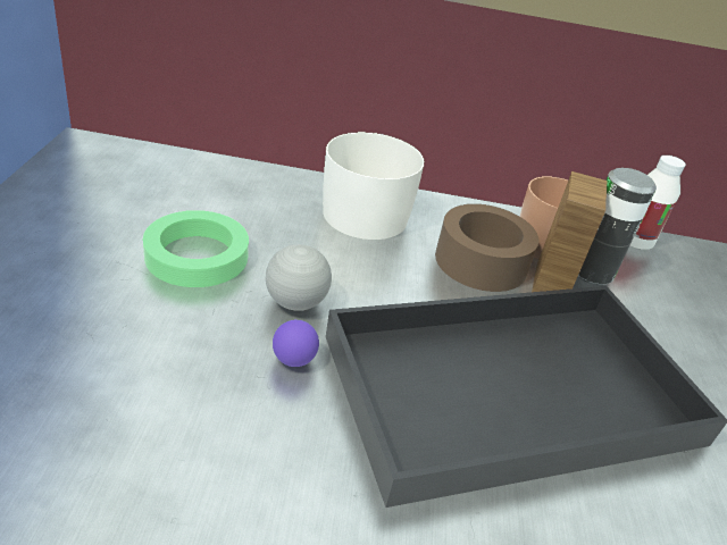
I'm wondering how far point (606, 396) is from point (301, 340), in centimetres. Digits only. 29.5
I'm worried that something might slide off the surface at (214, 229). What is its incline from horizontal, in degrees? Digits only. 90
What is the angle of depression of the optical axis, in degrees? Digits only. 37
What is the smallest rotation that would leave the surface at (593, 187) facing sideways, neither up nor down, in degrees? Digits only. 90
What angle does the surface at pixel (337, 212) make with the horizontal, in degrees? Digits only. 85
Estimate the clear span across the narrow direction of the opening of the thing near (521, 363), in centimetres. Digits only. 18.0
